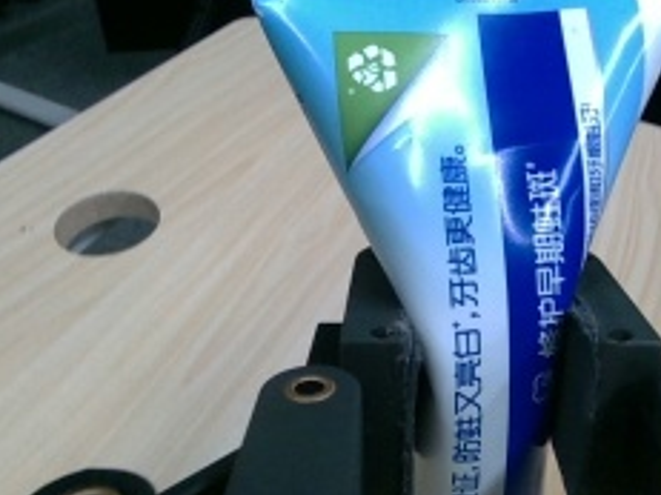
**Could you estimate how far the tube at (470,150) is from the camera in cm? Round it.**
8

**Could you work out the distance between the spot at (490,344) and the spot at (379,459) in cm? Round it.**
2

**The spot at (384,319) and the spot at (276,121): which is further from the camera?**
spot at (276,121)

**how far away is the spot at (379,459) from the camera in this shot
In cm, please. Round it.**
8

**I'd like the distance from the camera to the spot at (35,402). In cm, please. Round it.**
26

**Say which is more distant from the camera: the spot at (490,344) or the spot at (184,256).**
spot at (184,256)

